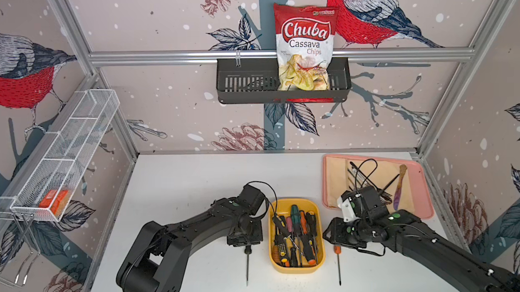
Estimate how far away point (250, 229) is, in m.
0.820
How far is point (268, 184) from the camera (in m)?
0.816
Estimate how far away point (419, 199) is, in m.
1.065
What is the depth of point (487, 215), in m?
0.928
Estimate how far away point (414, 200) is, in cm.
106.1
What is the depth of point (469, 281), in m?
0.469
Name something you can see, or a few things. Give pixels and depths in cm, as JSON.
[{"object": "wooden handled knife", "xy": [403, 167], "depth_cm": 116.4}]
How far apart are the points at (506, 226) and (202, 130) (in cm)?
105.4
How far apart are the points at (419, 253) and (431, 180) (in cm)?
75.5
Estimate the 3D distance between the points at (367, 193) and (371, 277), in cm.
36.2
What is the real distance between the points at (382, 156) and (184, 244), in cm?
95.2
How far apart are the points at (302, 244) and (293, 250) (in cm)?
3.4
